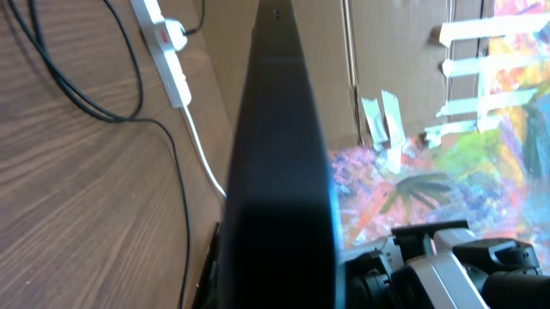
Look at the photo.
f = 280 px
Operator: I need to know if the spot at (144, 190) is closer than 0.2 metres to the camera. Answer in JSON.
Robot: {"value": false}
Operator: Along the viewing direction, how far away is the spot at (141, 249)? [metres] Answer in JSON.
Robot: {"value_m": 0.363}
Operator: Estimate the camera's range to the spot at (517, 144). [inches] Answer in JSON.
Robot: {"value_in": 40.5}
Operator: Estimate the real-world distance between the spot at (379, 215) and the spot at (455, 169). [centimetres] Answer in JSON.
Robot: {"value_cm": 34.0}
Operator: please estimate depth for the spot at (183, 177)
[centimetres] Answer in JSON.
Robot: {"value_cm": 52.8}
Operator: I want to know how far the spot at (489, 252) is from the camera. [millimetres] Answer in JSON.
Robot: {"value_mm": 251}
